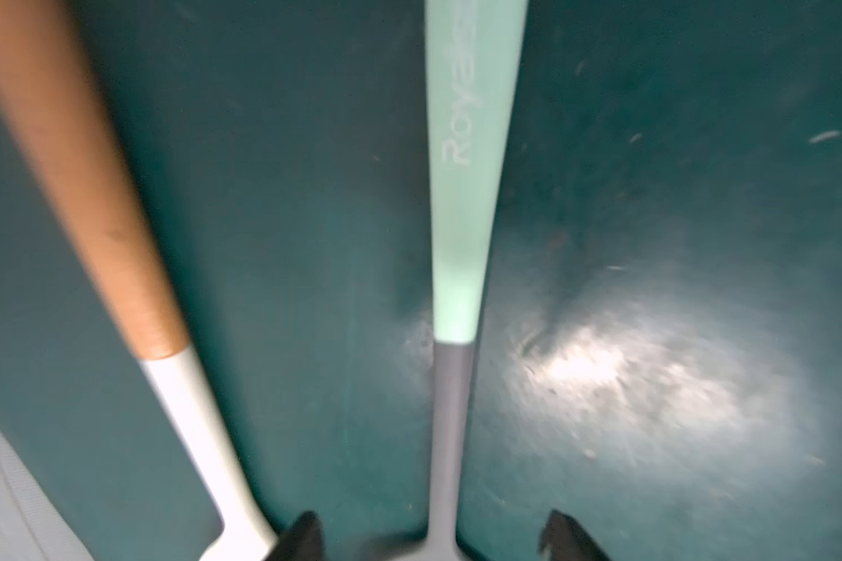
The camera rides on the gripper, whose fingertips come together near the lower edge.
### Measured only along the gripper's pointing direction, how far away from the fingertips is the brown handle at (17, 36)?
0.043 meters

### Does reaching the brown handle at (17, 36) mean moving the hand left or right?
left

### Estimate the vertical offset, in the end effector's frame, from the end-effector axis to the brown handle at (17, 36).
0.105 meters up

